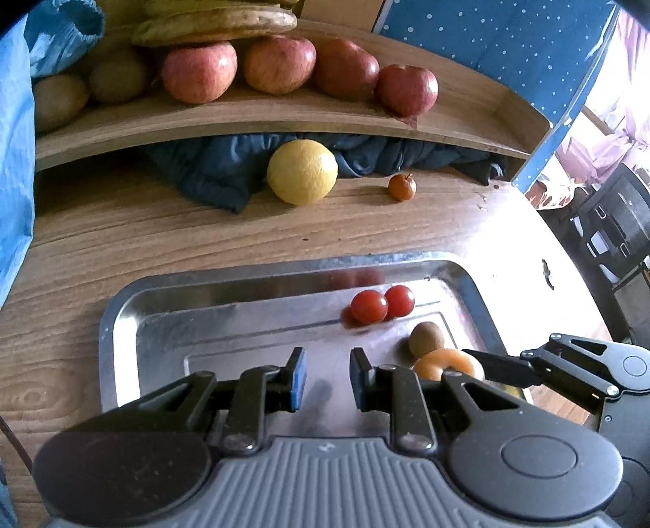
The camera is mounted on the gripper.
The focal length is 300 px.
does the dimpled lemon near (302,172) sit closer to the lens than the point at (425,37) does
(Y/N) Y.
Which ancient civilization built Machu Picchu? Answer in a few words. The Inca
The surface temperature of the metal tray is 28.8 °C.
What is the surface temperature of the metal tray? The metal tray's surface temperature is 28.8 °C.
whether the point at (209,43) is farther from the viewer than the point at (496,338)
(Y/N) N.
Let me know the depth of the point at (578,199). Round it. 147 cm.
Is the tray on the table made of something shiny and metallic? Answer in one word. Yes
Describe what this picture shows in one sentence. A black robotic gripper is in front of a metal tray holding small tomatoes and other round items on a wooden table, with more fruit on a curved shelf behind.
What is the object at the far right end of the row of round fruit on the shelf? A red apple
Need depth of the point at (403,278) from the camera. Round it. 25 cm.
